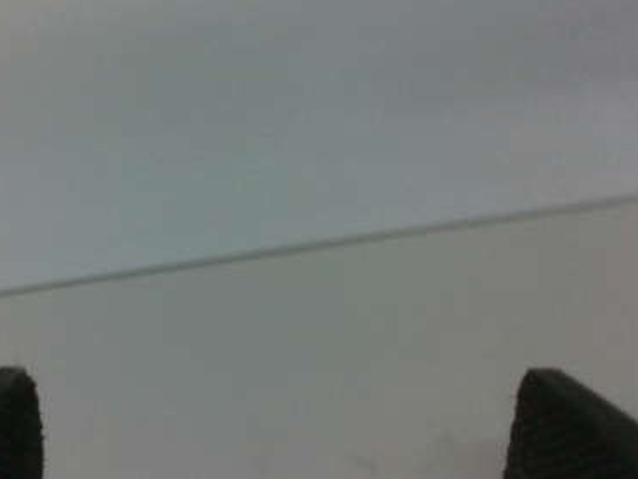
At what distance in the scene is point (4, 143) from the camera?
35.3 centimetres

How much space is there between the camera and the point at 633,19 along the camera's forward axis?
347mm

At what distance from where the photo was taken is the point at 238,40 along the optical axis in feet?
1.122

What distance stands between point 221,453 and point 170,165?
0.449 feet

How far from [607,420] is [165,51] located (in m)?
0.277

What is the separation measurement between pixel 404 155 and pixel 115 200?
0.141m

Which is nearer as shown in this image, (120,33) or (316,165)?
(120,33)

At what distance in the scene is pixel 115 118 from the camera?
35.6 centimetres

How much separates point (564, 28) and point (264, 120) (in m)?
0.136

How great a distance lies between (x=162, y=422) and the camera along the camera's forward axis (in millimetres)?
338

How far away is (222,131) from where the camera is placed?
0.370m

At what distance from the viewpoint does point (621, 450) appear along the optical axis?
9.6 centimetres

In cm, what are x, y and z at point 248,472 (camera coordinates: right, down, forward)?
(-2.9, 9.4, 31.9)

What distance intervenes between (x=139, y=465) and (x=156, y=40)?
18.3cm

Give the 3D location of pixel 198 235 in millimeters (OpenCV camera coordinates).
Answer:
(-59, -2, 381)

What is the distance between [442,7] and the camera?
0.344 meters

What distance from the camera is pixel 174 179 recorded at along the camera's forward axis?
1.233ft

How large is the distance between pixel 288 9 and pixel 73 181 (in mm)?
132

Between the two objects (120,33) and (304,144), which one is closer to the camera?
(120,33)

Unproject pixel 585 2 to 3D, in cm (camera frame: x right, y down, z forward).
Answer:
(11.1, -10.0, 34.4)
